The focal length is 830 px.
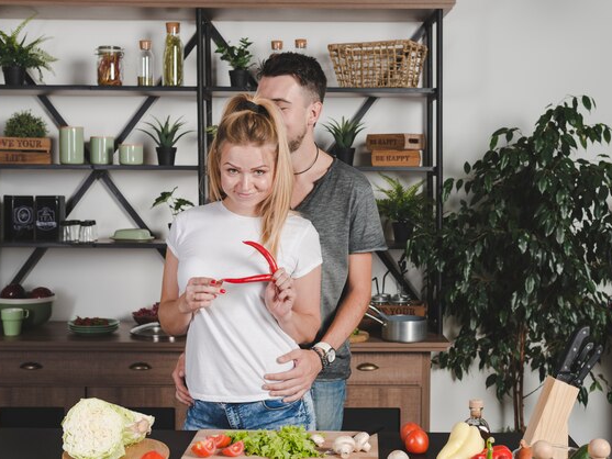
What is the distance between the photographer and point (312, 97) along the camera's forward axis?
2.34 meters

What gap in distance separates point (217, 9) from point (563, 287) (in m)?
1.98

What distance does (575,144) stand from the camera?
361 cm

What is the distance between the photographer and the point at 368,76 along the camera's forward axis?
12.3 feet

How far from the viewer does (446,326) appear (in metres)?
4.10

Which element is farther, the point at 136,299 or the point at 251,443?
the point at 136,299

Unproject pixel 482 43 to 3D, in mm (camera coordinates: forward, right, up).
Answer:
(4050, 859, 905)

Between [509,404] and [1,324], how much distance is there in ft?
8.10

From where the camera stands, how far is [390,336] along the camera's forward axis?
3.59 m

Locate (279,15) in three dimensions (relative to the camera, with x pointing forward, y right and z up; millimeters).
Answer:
(3880, -123, 993)

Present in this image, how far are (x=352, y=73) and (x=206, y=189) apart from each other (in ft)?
2.83

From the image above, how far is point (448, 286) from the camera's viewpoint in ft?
12.0

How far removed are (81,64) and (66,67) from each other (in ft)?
0.25

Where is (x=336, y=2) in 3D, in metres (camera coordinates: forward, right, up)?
(3.62, 0.13, 0.98)

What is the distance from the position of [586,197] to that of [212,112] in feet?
5.80

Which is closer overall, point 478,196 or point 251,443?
point 251,443

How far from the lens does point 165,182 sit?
407cm

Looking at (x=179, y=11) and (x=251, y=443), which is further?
(x=179, y=11)

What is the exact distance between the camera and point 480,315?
3.68 meters

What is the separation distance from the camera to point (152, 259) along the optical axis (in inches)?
162

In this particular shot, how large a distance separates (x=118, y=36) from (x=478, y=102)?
177 centimetres
